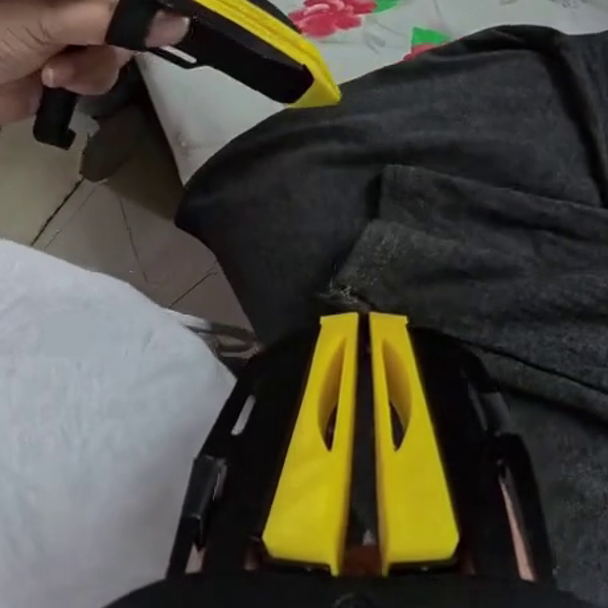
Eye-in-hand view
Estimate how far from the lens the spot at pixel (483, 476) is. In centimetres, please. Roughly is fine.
about 6 cm
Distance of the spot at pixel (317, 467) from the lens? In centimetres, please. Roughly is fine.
about 7 cm
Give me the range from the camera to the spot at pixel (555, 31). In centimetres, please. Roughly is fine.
about 19 cm
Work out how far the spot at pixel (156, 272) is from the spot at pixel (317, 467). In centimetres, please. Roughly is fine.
about 150 cm
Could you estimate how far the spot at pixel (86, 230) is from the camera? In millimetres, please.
about 1683 mm
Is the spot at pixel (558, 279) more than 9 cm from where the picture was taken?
yes
